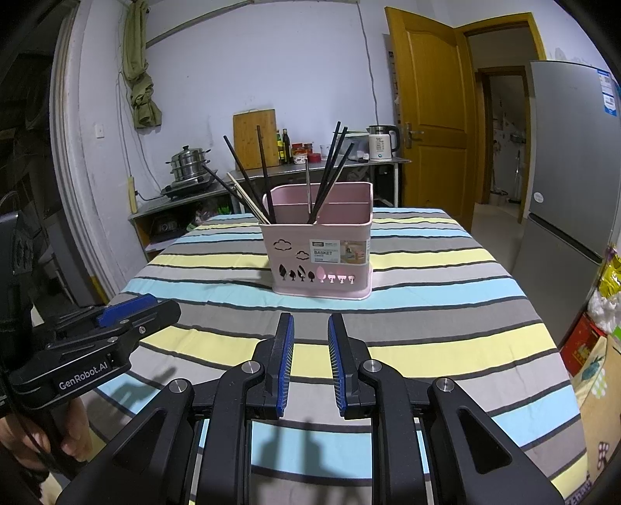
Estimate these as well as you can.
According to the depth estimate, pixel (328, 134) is one hundred sixty-two centimetres from the camera.
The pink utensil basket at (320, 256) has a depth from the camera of thirty-one centimetres.
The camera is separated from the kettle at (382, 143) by one hundred twenty-nine centimetres.
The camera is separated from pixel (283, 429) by seventeen centimetres.
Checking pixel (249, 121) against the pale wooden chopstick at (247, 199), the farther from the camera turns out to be pixel (249, 121).
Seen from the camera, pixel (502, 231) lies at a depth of one hundred ninety-two centimetres.
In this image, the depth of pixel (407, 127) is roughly one hundred thirty-five centimetres.
